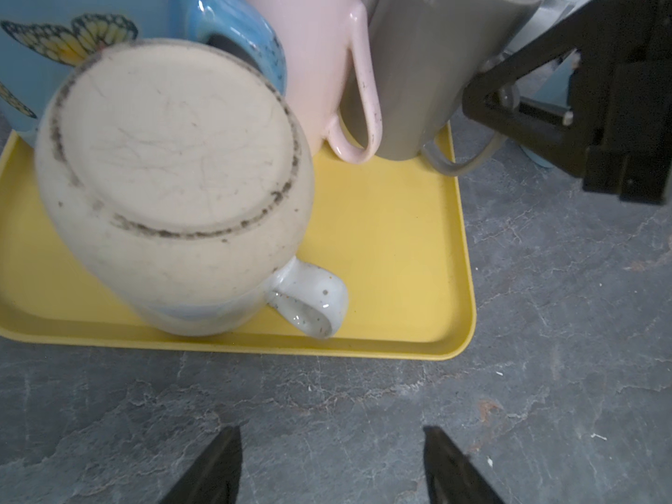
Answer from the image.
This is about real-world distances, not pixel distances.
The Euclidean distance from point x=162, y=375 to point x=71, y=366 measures 0.039 m.
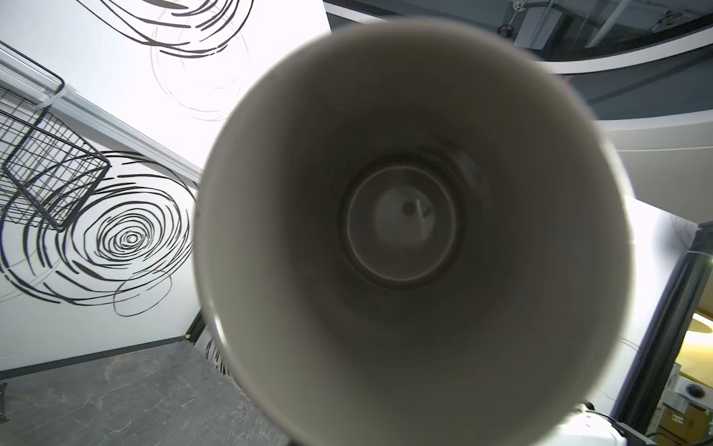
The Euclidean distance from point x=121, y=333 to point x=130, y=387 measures 0.141 m.
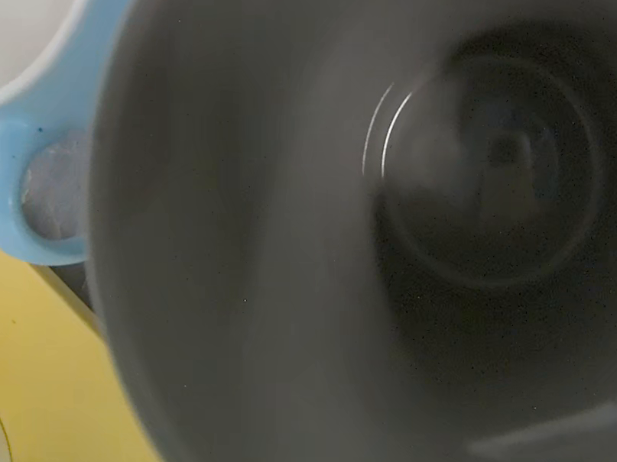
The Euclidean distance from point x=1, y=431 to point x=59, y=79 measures 0.214 m.
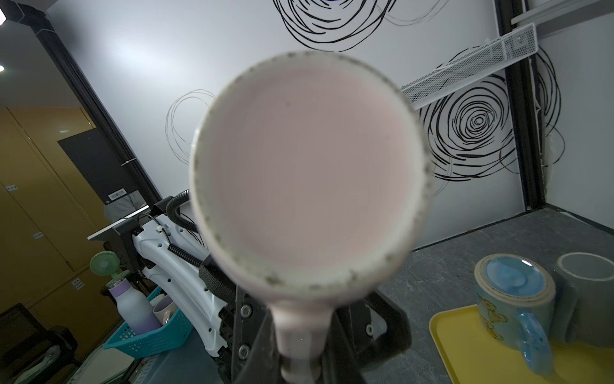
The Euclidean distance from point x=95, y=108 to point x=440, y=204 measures 1.009 m.
